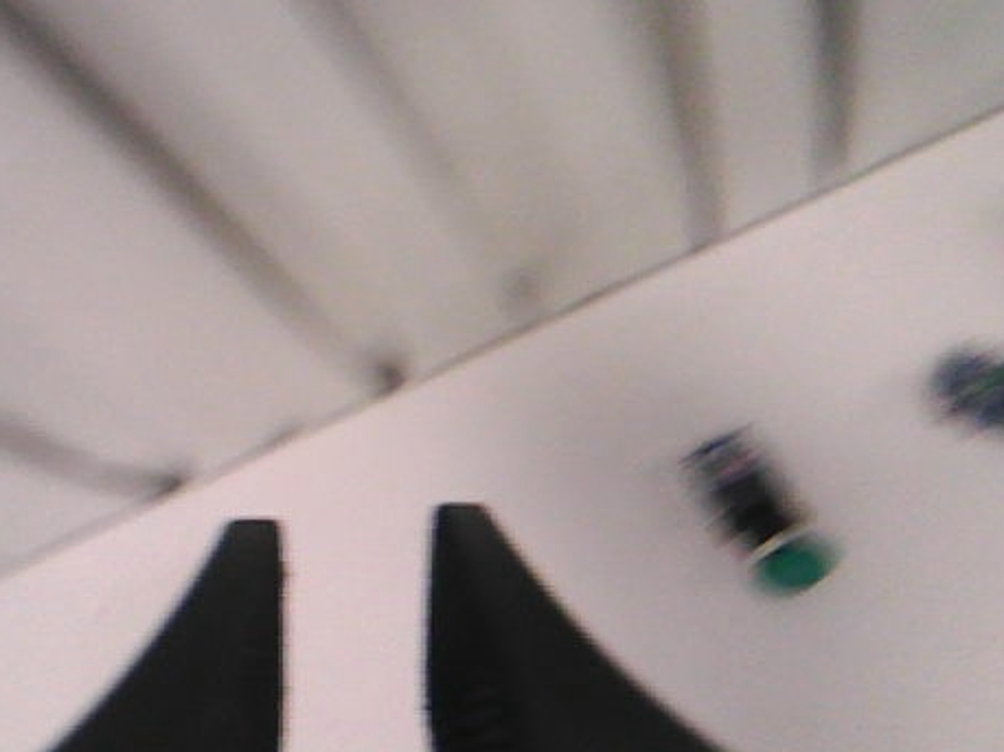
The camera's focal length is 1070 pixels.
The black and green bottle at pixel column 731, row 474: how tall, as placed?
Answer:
30 mm
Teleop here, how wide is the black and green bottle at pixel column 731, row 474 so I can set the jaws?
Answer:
33 mm
